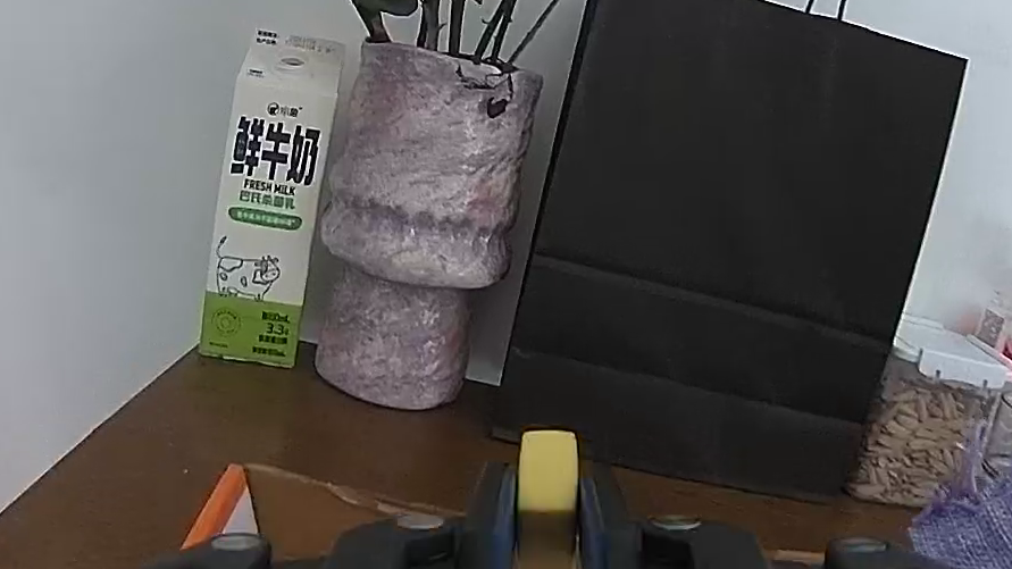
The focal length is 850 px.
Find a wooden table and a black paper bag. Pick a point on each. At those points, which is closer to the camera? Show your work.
Wooden table: pixel (101, 504), depth ≈ 37.1 cm
Black paper bag: pixel (726, 219), depth ≈ 54.4 cm
Depths: 37.1 < 54.4
Answer: wooden table
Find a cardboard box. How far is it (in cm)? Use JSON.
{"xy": [239, 498], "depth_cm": 30.0}
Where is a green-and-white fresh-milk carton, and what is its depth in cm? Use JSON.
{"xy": [268, 203], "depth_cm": 55.8}
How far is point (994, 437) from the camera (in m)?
0.565
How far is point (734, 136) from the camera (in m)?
0.536
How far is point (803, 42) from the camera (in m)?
0.526
